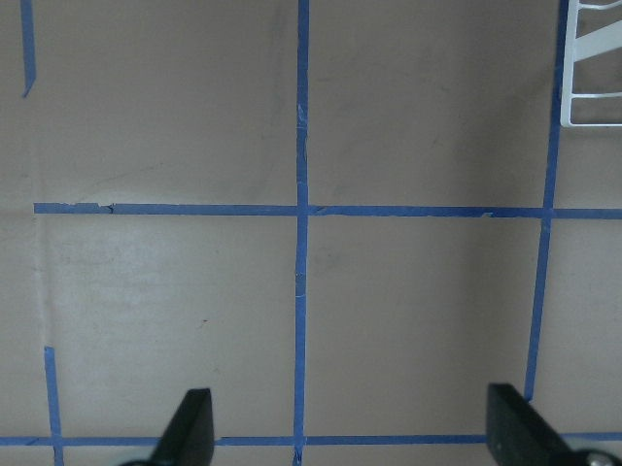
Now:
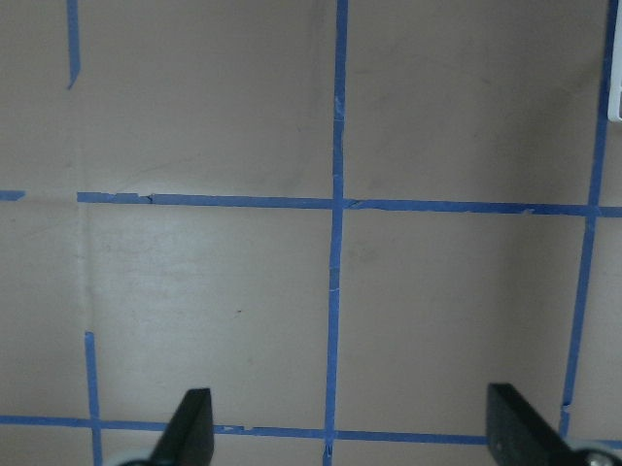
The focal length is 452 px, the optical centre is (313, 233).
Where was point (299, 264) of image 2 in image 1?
[265, 271]
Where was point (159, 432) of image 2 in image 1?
[125, 447]
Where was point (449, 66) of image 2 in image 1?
[408, 74]
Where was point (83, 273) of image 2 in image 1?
[41, 286]
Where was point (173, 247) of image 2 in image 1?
[136, 257]
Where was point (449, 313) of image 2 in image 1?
[414, 315]
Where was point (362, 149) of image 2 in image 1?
[325, 155]
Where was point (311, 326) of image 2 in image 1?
[278, 333]
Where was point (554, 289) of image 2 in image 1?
[513, 290]
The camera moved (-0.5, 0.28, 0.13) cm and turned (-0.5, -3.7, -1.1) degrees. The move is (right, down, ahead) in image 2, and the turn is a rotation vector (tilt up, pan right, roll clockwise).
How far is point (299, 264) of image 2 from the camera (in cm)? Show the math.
Same point in image 1: (265, 271)
Lens distortion: small
With the camera's turn undone = (265, 271) rotated by (0.5, 3.7, 1.1) degrees = (294, 266)
Parallax in x = 294 - 299 = -5 px, too small to triangulate
Depth by eye ~ 44.3 cm
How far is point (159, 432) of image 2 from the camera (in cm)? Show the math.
Same point in image 1: (125, 447)
Lens distortion: small
With the camera's turn undone = (125, 447) rotated by (0.5, 3.7, 1.1) degrees = (155, 434)
Parallax in x = 155 - 159 = -4 px, too small to triangulate
Depth by eye ~ 48.2 cm
